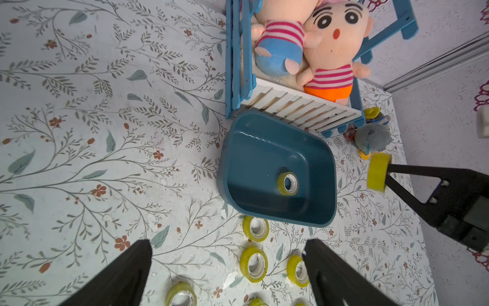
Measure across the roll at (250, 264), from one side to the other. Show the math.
Real span: about 5.2 cm
Edges: (239, 264), (267, 264)
Span in the image = 267 - 239 = 28 px
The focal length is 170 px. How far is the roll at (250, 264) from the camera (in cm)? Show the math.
Depth = focal length * real span / span in the image = 170 * 5.2 / 28 = 31.6 cm
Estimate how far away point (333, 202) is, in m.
0.350
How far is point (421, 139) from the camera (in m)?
0.665
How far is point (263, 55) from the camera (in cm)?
30.8
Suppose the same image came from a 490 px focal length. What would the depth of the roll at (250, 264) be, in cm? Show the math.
Depth = focal length * real span / span in the image = 490 * 5.2 / 28 = 91.0 cm
